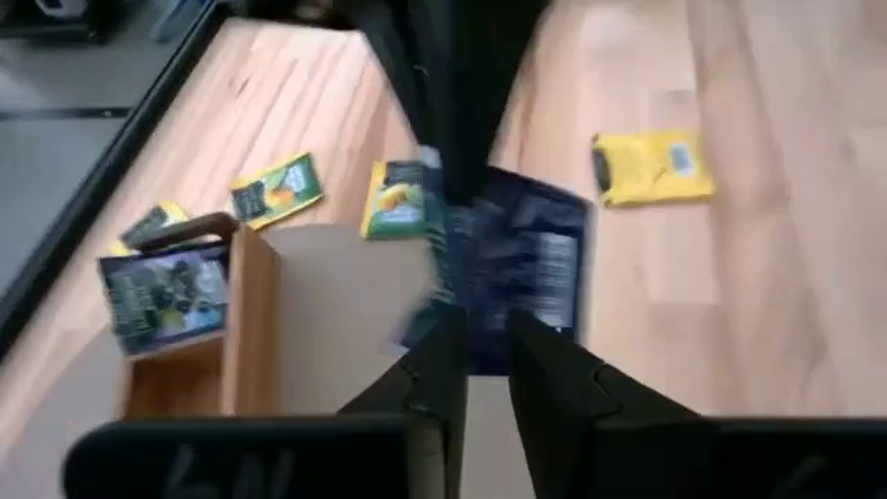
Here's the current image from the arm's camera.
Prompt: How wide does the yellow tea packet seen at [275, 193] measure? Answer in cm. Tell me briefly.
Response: Somewhere near 7.6 cm.

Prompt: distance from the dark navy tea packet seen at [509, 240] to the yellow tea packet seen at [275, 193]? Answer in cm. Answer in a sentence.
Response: My estimate is 30.7 cm.

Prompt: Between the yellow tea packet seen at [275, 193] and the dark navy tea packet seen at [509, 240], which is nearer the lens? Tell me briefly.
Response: The dark navy tea packet, I think.

